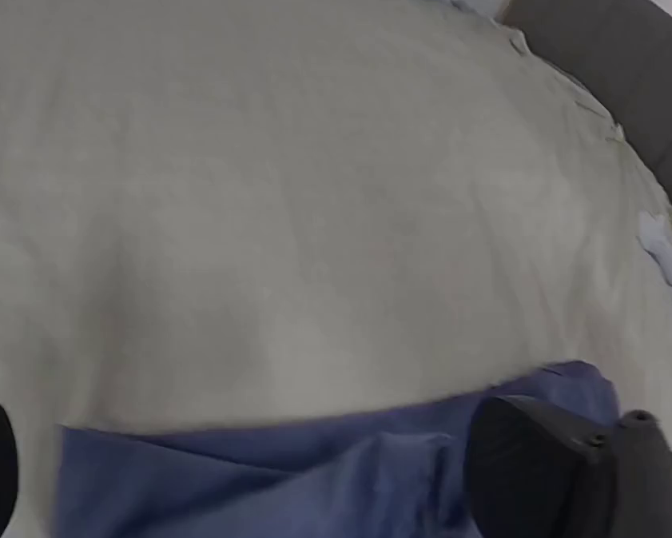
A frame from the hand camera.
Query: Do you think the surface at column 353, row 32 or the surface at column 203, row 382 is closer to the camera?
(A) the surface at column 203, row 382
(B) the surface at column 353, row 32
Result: A
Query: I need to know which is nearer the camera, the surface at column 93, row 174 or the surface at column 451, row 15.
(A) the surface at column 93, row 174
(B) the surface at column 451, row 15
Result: A
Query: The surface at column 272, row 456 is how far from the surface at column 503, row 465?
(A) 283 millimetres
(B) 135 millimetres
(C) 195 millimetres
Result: C
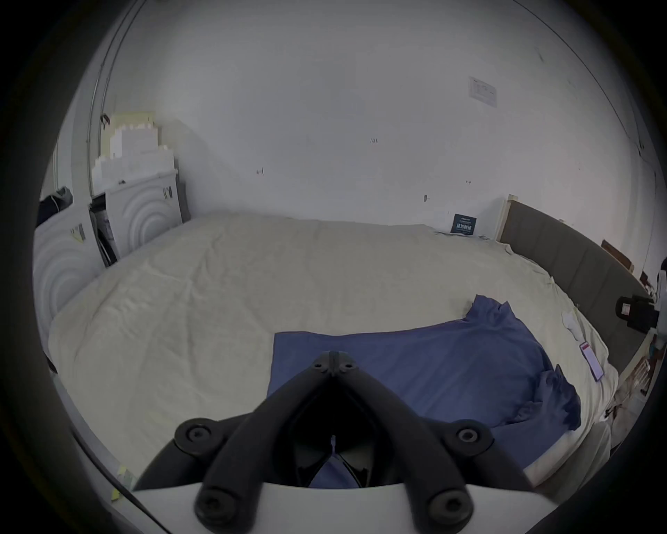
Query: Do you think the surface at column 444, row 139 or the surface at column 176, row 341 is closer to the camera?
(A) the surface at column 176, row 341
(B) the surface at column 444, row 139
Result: A
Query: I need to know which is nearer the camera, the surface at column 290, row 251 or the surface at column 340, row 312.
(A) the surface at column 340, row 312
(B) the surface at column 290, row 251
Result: A
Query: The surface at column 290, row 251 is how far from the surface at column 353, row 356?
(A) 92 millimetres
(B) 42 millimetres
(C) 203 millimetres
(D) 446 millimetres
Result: D
